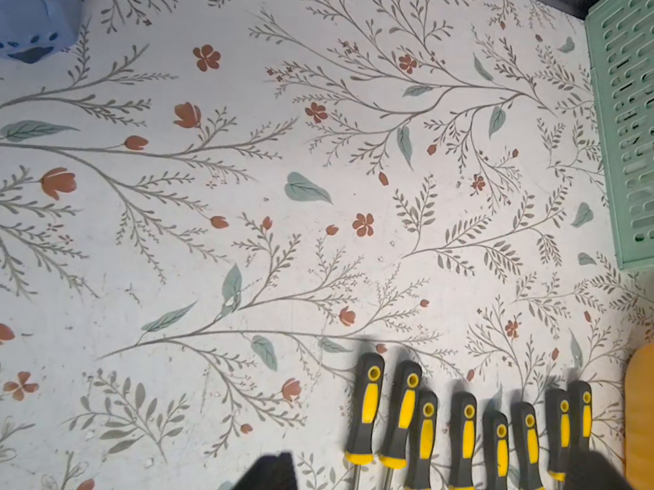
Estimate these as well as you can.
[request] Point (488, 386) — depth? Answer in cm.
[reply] 31.4
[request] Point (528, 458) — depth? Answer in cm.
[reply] 30.1
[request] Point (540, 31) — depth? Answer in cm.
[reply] 38.5
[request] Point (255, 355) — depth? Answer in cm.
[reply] 27.8
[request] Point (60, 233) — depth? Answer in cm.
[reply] 26.5
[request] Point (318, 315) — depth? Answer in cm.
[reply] 29.1
